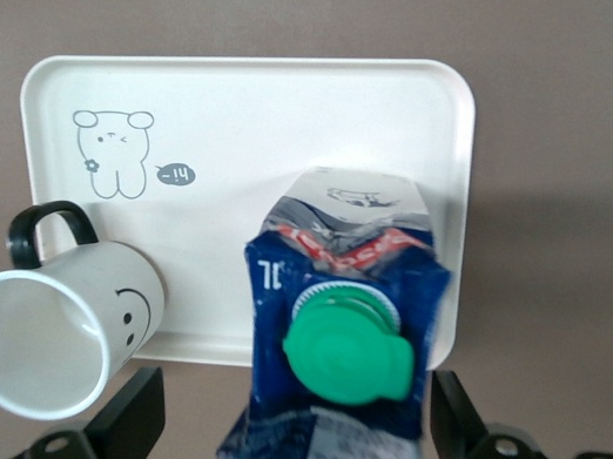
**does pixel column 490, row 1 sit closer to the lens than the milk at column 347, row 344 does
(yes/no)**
No

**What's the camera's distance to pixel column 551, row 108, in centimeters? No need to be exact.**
28 centimeters.

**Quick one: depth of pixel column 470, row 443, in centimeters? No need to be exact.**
It's 11 centimeters away.

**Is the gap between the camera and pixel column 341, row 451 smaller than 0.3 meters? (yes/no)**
Yes

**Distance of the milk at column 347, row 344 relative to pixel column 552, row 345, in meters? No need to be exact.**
That's roughly 0.26 meters.

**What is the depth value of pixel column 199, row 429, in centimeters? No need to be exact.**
Estimated at 38 centimeters.

